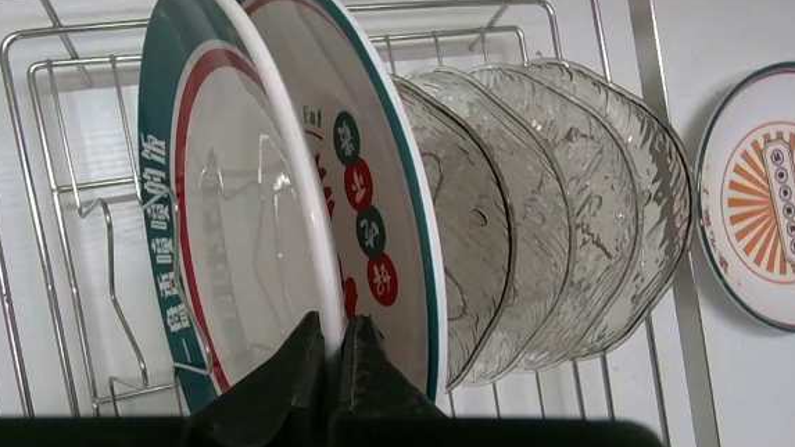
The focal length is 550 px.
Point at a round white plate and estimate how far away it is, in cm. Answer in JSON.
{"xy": [755, 156], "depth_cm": 40.3}
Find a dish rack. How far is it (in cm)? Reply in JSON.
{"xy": [68, 102], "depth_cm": 29.1}
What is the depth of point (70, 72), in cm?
29.1
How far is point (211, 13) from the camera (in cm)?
16.3
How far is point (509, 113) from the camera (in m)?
0.220
